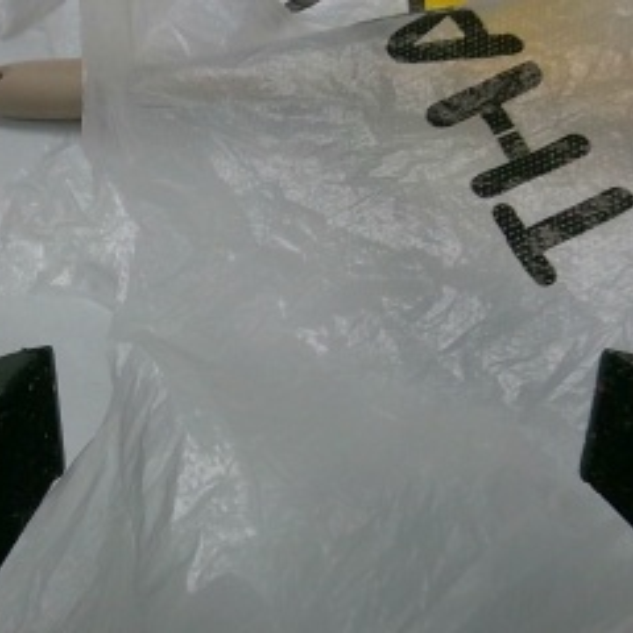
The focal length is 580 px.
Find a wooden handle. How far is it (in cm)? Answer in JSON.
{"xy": [27, 88], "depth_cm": 20.9}
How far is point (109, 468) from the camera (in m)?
0.145
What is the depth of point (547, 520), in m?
0.131
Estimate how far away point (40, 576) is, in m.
0.133
